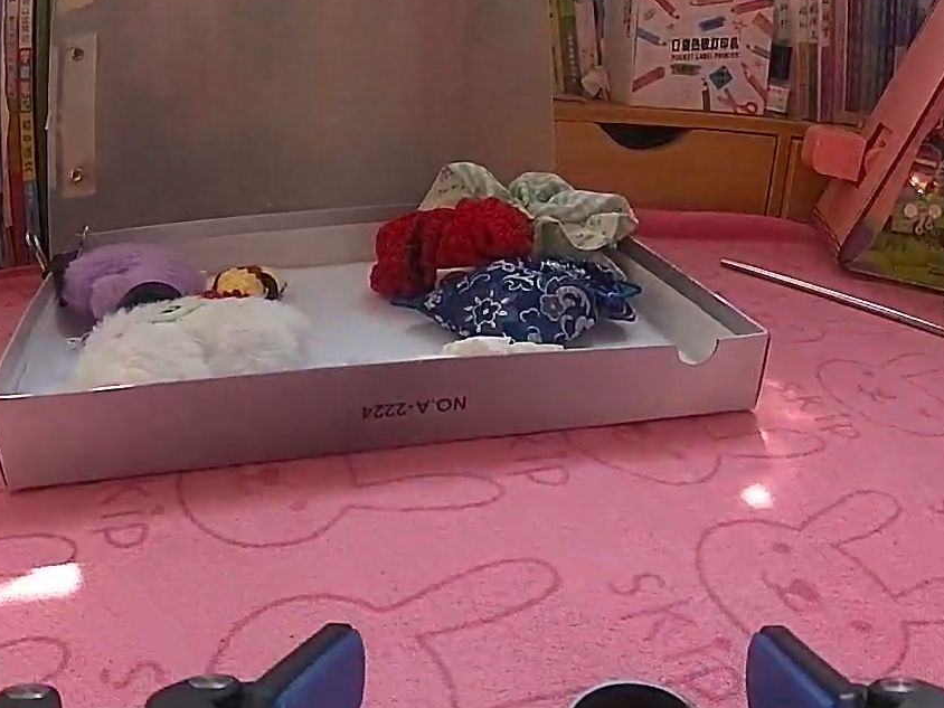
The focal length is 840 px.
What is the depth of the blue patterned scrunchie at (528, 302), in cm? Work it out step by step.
True size ~ 9.6 cm
Edges: (429, 293), (635, 307)
Size in the image = sqrt((635 - 429)**2 + (307 - 293)**2) = 206 px
Depth = focal length * true size / size in the image = 840 * 9.6 / 206 = 39.1 cm
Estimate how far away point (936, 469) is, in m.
0.319
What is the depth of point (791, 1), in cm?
57.2
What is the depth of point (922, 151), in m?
0.510
